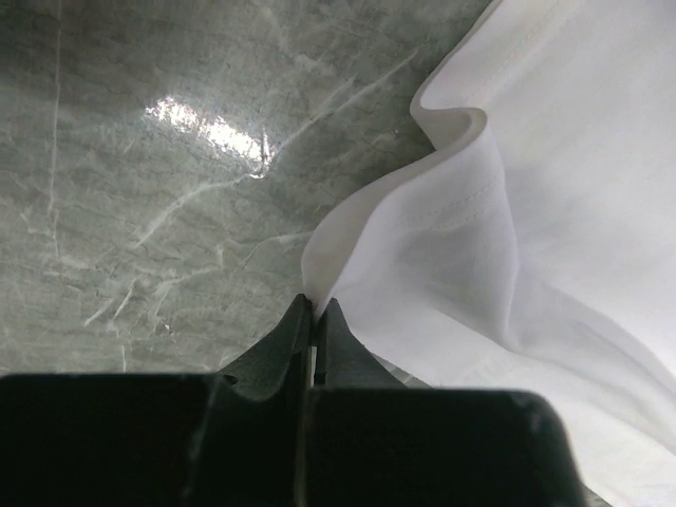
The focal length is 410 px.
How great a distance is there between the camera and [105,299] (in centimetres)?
18.7

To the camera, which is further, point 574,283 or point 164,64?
point 574,283

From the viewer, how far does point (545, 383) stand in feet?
0.691

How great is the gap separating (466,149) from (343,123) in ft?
0.144

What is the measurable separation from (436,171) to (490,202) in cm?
2.6

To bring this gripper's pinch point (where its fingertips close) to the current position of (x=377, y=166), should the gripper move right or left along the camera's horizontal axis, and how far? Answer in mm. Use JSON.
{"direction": "right", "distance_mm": 21}

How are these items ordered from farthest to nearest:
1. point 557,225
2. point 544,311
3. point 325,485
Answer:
point 544,311 > point 557,225 > point 325,485

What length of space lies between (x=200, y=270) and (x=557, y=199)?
0.150 m

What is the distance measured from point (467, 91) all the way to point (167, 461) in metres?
0.142

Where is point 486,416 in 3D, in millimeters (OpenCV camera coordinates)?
(12, 13, 32)

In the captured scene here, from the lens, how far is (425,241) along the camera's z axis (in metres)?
0.160

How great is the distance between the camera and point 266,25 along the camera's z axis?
130mm

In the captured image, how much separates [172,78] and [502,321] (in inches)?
6.38

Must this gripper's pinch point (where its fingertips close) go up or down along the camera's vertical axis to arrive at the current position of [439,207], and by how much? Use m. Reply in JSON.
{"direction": "up", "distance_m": 0.036}

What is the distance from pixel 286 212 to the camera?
0.164 m

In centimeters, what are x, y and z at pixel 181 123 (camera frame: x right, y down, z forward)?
(-5.5, -4.7, 14.5)

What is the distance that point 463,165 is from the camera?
5.77 inches

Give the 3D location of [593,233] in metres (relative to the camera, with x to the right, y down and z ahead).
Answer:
(0.106, -0.009, 0.170)

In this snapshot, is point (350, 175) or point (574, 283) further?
point (574, 283)

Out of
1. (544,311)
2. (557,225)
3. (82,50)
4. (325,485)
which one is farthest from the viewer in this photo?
(544,311)

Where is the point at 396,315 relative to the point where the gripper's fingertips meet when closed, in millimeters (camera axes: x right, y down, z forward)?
(32, 8, 33)

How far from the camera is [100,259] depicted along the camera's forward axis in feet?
0.576

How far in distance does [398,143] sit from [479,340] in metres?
0.101

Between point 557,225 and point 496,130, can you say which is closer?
point 496,130

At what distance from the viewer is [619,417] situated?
22.5cm

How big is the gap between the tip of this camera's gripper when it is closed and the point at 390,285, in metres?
0.036

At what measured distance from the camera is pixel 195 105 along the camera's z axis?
0.466ft
